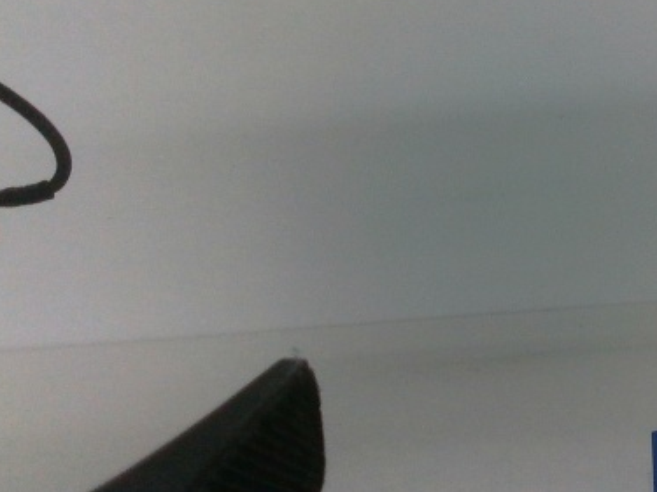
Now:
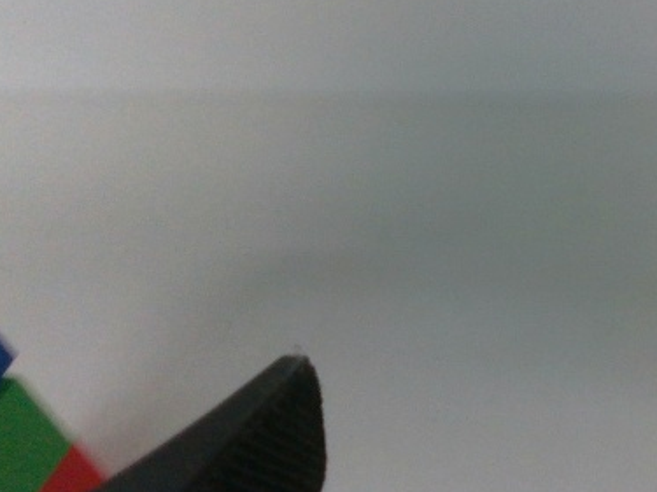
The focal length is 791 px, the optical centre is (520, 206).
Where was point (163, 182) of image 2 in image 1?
[68, 369]
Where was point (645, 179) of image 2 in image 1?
[534, 334]
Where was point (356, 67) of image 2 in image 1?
[267, 263]
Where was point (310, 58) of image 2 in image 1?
[224, 257]
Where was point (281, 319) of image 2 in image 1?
hidden
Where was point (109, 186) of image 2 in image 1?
[12, 375]
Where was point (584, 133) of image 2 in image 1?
[478, 305]
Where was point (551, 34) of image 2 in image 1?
[443, 218]
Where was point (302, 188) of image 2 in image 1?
[207, 363]
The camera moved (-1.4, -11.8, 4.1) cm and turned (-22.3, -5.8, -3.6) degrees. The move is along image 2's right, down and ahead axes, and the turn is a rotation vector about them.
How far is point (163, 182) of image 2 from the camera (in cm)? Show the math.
In image 1: (68, 369)
Lens distortion: small
Corrected for the turn = (68, 369) rotated by (22.3, 5.8, 3.6) degrees = (169, 32)
Parallax in y = 32 - 182 = -150 px
Pixels from centre = 32 - 206 = -174 px
Depth = (focal length * move down - pixels from centre * move ahead) / parallax = (791 * (-11.8) - (-174) * 4.1) / (-150) = (-9333.8 - (-713.4)) / (-150) = -8620.4 / (-150) = 57.5 cm
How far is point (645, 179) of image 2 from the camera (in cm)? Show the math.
In image 1: (534, 334)
Lens distortion: small
Corrected for the turn = (534, 334) rotated by (22.3, 5.8, 3.6) degrees = (618, 25)
Parallax in y = 25 - 179 = -154 px
Pixels from centre = 25 - 206 = -181 px
Depth = (focal length * move down - pixels from centre * move ahead) / parallax = (791 * (-11.8) - (-181) * 4.1) / (-154) = (-9333.8 - (-742.1)) / (-154) = -8591.7 / (-154) = 55.8 cm
